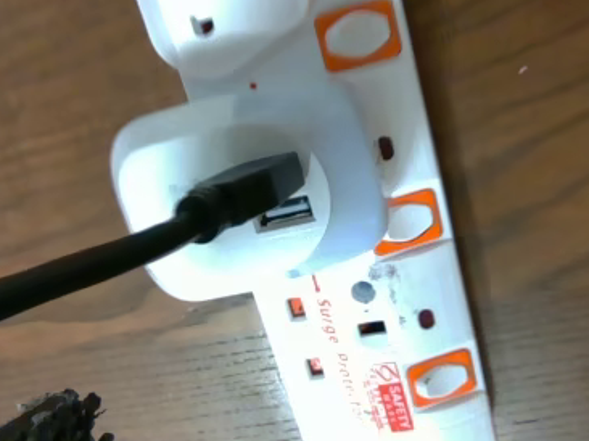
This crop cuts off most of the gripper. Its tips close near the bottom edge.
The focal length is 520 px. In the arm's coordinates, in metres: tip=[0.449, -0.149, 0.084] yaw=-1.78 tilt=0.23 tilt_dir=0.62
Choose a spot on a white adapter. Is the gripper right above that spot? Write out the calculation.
White adapter: pixel (277, 28)
Going straight down, the gripper lands at: (370, 283)
Offset right in the image ≈ -0.025 m
Offset up in the image ≈ 0.072 m
Image right, in the arm's axes = (cos(yaw), sin(yaw)) = (cos(-1.78), sin(-1.78)) = (-0.208, -0.978)
Image up, in the arm's axes = (-sin(yaw), cos(yaw)) = (0.978, -0.208)
Move = offset right * image right + offset up * image up = -0.025 * (-0.208, -0.978) + 0.072 * (0.978, -0.208) = (0.076, 0.009) m
New position = tip + move = (0.449, -0.149) + (0.076, 0.009) = (0.525, -0.140) m
Distance to move = sqrt(0.076^2 + 0.009^2) = 0.077 m
Lined up (within 0.02 m)? 0.077 >= 0.02, so no
